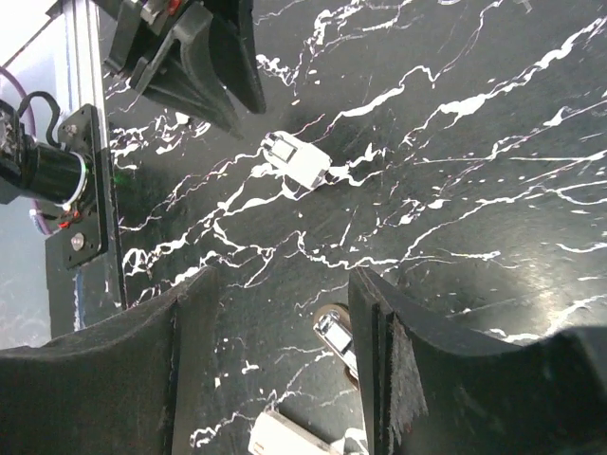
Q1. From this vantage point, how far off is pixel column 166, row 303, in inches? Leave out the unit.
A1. 3.9

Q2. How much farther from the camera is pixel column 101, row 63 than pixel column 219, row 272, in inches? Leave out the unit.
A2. 6.1

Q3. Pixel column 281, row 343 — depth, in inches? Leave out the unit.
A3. 11.0

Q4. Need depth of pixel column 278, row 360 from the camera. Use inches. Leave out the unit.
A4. 11.0

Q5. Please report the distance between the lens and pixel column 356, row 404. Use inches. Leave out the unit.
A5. 9.7

